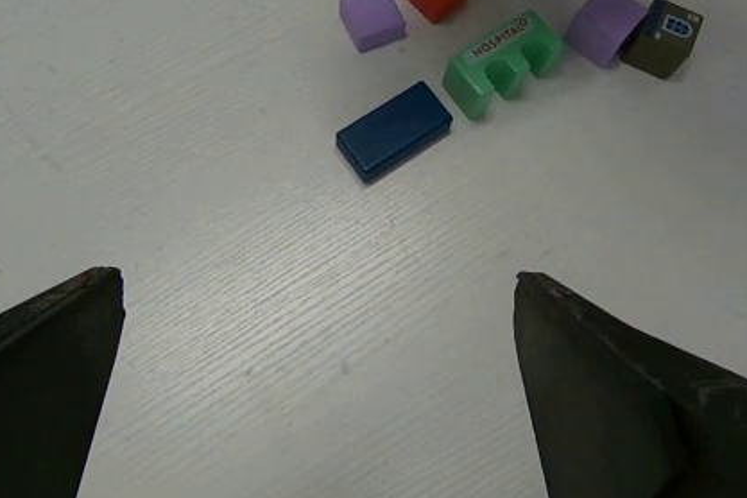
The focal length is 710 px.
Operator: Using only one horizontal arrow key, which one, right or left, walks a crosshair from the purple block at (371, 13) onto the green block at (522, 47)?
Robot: right
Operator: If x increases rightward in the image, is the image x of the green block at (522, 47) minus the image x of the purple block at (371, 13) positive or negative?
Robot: positive
